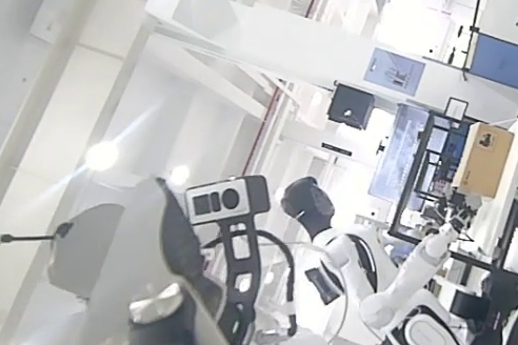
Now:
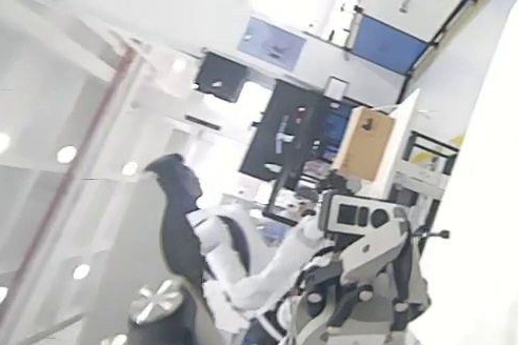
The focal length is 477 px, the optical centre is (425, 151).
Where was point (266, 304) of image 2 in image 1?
[393, 321]
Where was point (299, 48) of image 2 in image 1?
[419, 73]
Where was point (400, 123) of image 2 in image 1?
out of view
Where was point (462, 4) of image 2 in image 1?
out of view
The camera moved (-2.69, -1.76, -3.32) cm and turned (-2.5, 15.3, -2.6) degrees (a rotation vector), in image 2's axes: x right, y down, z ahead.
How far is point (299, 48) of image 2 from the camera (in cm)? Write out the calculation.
Same point in image 1: (419, 73)
Lens distortion: small
With the camera's turn undone = (419, 73) rotated by (2.5, -15.3, 2.6) degrees = (292, 45)
Disparity in x = 292 − 299 = -7 px, too small to triangulate
Estimated depth ≈ 544.4 cm
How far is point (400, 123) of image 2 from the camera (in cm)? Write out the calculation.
Same point in image 1: out of view, so can't triangulate
Estimated depth ≈ 188.5 cm
